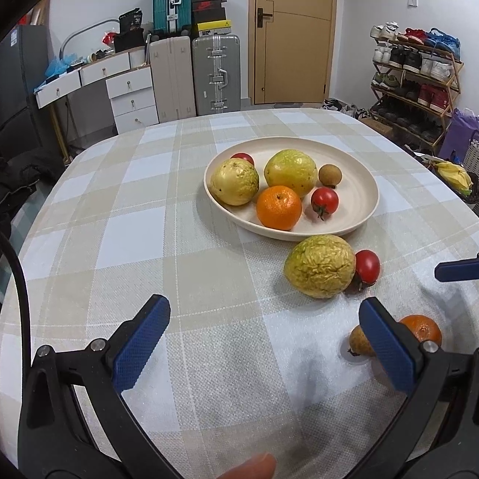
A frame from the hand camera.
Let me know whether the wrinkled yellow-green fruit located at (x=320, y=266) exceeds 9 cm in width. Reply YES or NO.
NO.
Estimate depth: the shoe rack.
122.3 cm.
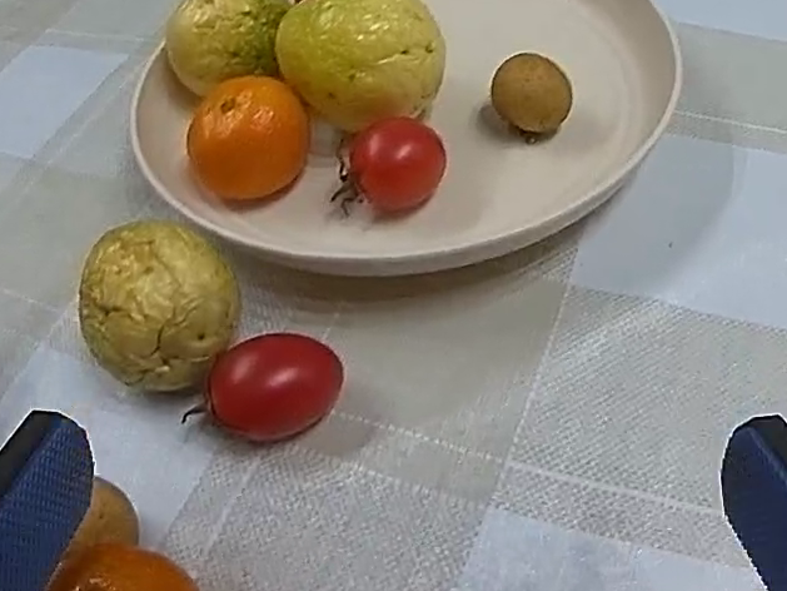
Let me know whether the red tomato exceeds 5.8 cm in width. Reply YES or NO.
NO.
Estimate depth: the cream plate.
29.2 cm.
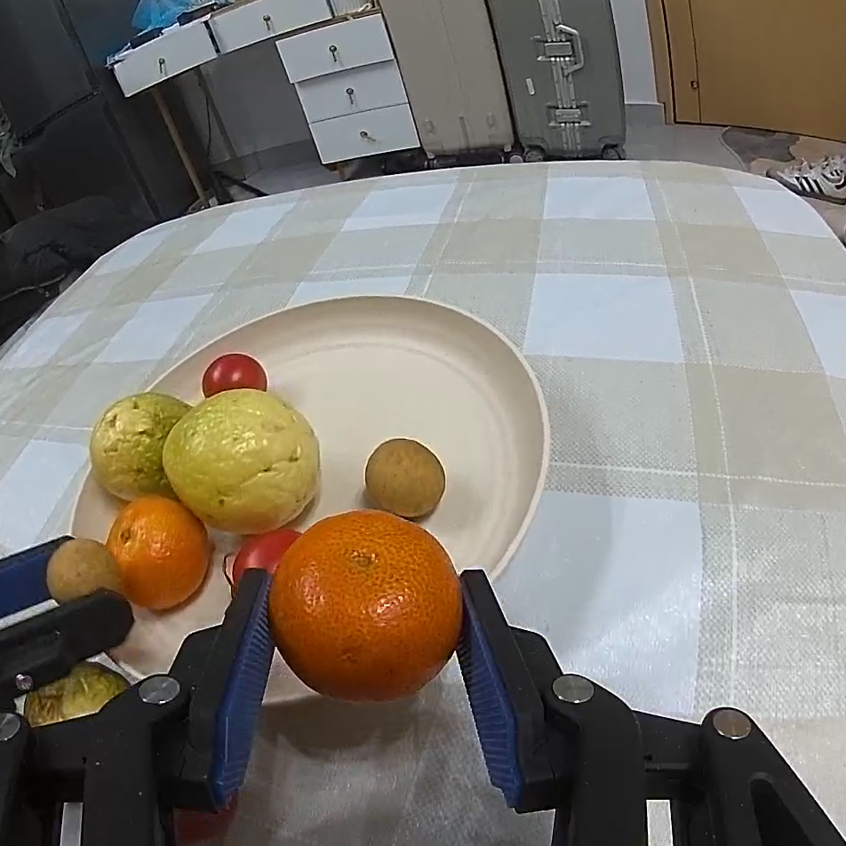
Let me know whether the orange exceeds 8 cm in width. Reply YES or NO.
NO.
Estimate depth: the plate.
20.4 cm.
